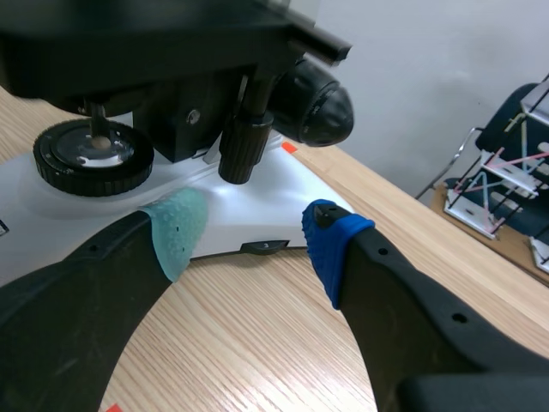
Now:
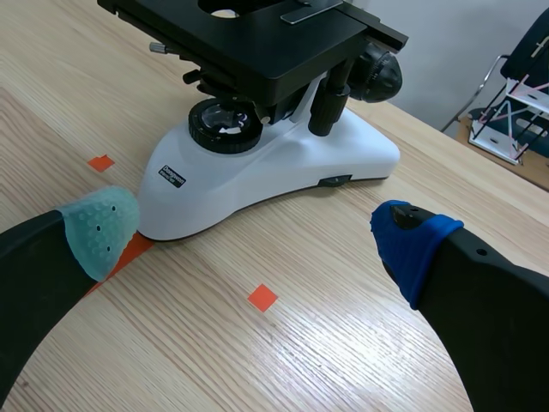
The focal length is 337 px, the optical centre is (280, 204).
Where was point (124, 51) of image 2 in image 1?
hidden
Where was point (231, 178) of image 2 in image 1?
[81, 232]
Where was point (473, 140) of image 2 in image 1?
[448, 209]
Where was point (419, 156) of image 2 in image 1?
[382, 222]
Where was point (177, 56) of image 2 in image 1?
hidden
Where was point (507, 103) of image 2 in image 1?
[482, 174]
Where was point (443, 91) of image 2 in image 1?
[419, 158]
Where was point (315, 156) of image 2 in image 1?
[233, 211]
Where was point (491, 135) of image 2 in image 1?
[466, 205]
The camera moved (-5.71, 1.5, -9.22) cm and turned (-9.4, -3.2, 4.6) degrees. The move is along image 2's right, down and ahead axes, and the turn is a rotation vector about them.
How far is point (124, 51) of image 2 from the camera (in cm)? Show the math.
In image 1: hidden, so can't triangulate
Depth ≈ 46.9 cm
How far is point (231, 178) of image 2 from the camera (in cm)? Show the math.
In image 1: (81, 232)
Lens distortion: small
Corrected for the turn = (81, 232) rotated by (9.4, 3.2, -4.6) degrees = (107, 191)
Parallax in x = 107 − 231 = -124 px
Pixels from centre = 107 − 280 = -173 px
Depth = (focal length × move right − pixels from centre × move ahead) / parallax = (337 × (-5.71) − (-173) × (-9.22)) / (-124) = (-1924.27 − 1595.06) / (-124) = -3519.33 / (-124) = 28.4 cm
